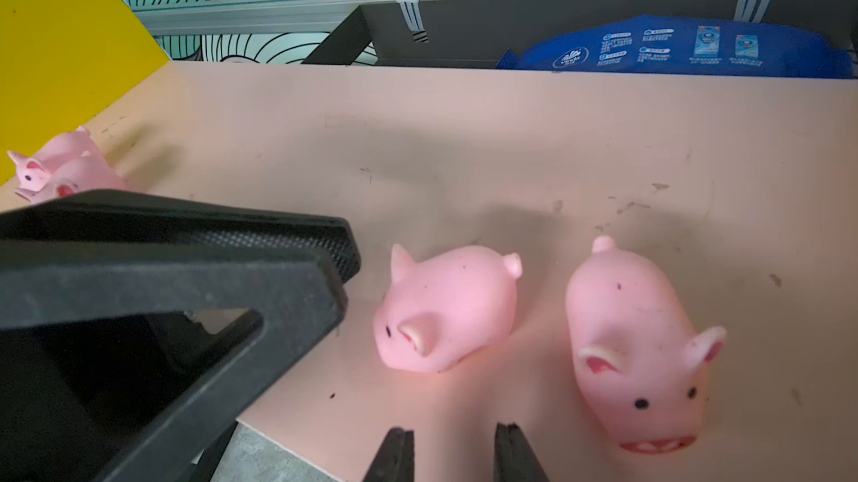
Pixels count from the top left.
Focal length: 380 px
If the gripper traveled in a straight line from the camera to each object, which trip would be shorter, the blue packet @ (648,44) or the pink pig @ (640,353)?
The pink pig.
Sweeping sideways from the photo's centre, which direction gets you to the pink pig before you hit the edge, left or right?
Right.
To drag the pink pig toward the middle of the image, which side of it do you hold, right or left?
Left.
